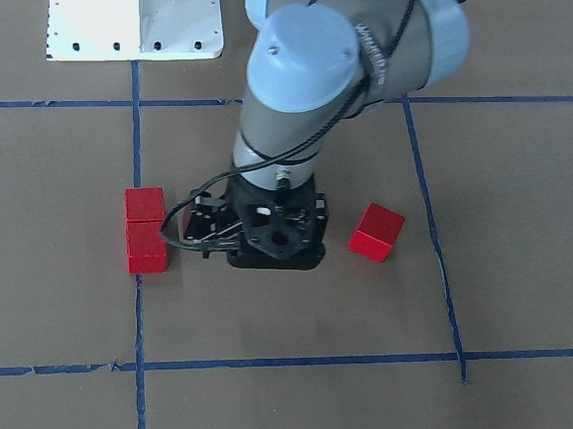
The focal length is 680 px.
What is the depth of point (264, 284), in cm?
88.6
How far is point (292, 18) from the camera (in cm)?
50.2
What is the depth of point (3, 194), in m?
0.924
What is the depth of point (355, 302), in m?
0.883
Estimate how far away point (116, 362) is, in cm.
83.8
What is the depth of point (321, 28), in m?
0.500
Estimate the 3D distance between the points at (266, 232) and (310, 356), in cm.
29.5
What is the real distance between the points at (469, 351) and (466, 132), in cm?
34.6
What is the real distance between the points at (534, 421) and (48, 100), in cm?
77.8
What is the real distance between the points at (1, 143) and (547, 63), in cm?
84.0
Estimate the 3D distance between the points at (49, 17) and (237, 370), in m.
0.613
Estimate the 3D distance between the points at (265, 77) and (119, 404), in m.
0.448
